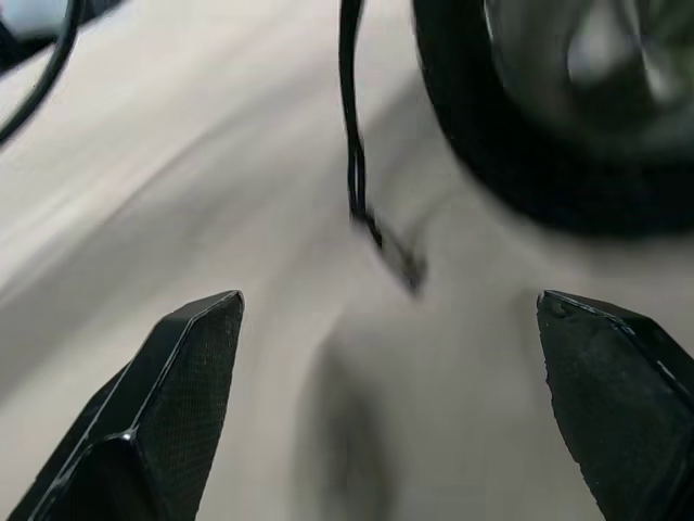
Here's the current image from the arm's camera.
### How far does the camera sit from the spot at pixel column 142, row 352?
The spot at pixel column 142, row 352 has a depth from the camera of 0.07 m.

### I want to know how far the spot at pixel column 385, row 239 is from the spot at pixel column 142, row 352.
The spot at pixel column 142, row 352 lies at a distance from the spot at pixel column 385, row 239 of about 0.08 m.

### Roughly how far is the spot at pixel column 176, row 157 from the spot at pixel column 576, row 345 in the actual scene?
The vector from the spot at pixel column 176, row 157 to the spot at pixel column 576, row 345 has a length of 0.20 m.

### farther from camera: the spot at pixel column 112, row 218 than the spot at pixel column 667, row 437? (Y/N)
Y

